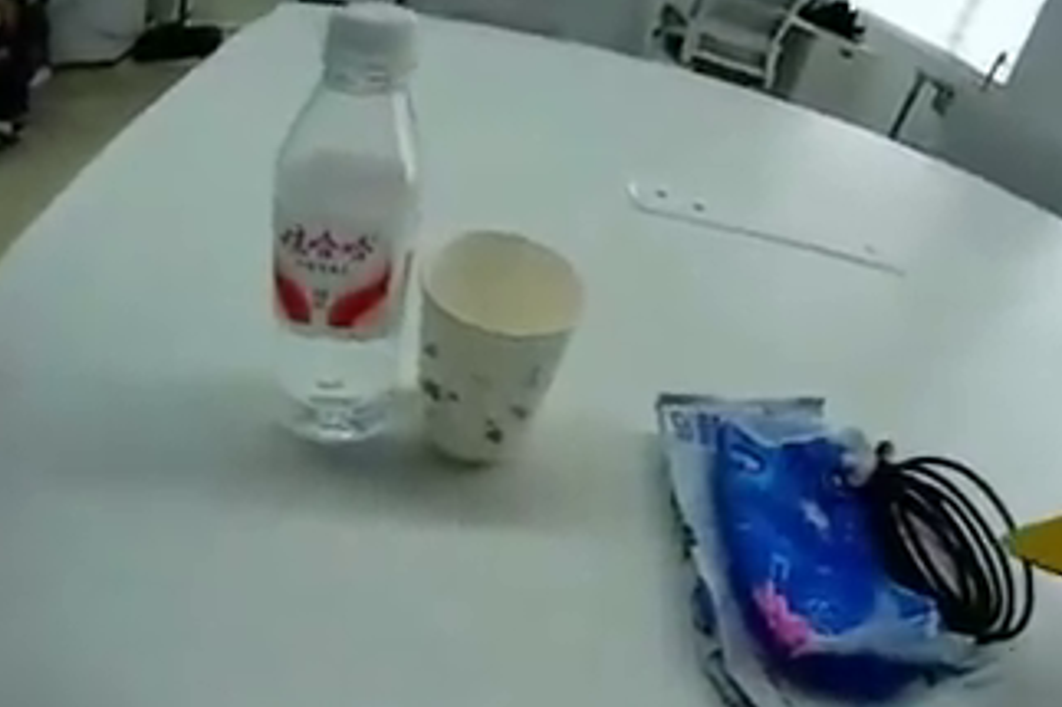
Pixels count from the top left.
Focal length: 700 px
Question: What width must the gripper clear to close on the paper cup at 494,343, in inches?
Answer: Around 2.1 inches

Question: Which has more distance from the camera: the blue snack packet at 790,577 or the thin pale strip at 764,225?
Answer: The thin pale strip

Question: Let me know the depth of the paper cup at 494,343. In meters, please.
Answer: Around 0.243 meters

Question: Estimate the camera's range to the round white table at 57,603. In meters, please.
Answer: Around 0.181 meters

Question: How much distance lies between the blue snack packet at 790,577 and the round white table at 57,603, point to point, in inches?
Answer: Around 11.3 inches

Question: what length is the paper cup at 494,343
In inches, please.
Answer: Around 3.9 inches

